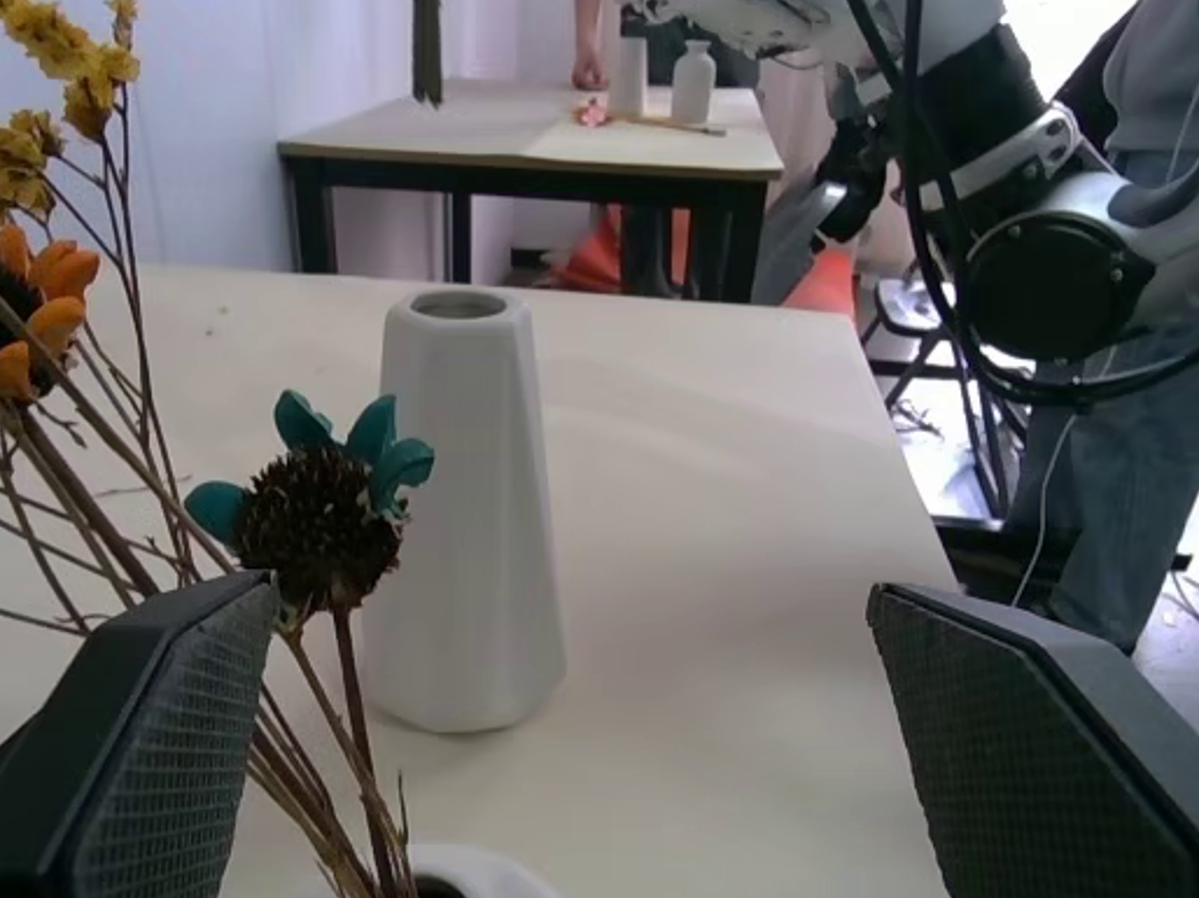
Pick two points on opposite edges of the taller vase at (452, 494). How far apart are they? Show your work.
Real size ≈ 15.2 cm
Endpoints: (437, 292), (470, 731)
Size in pixels = √((470 - 437)² + (731 - 292)²) = 440 px
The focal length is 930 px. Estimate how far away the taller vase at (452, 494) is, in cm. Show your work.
Depth = focal length · real size / size in pixels = 930 · 15.2 / 440 = 32.1 cm
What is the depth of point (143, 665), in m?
0.073
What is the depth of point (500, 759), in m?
0.324
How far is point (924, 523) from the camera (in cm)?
45.4
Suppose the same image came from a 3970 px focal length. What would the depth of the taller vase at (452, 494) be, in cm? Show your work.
Depth = focal length · real size / size in pixels = 3970 · 15.2 / 440 = 137.1 cm
